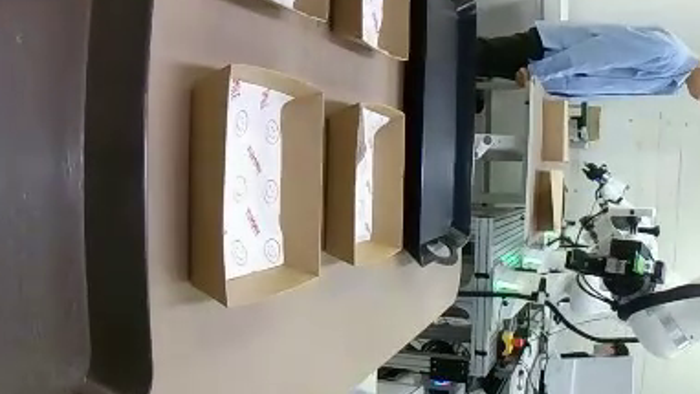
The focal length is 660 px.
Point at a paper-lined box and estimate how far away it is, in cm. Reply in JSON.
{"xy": [294, 138], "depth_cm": 48.8}
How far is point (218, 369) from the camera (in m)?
0.44
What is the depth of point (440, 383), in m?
2.81
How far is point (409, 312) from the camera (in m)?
0.88
